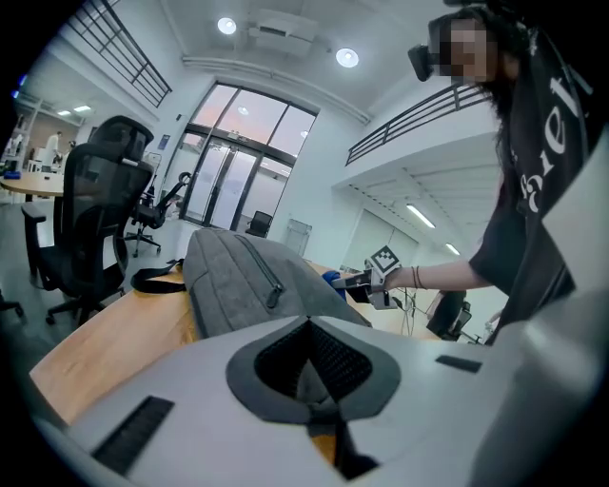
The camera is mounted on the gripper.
**Question:** Is the camera closer to the backpack at [242, 281] than to the point at [276, 170]? Write 1 for yes and 0 for no.
**Answer:** 1

**Question:** Is the camera closer to the point at [410, 243] than to the point at [368, 204]? Write 1 for yes and 0 for no.
**Answer:** 0

**Question:** Is the camera closer to the point at [381, 142] than to the point at [284, 203]? Write 1 for yes and 0 for no.
**Answer:** 1

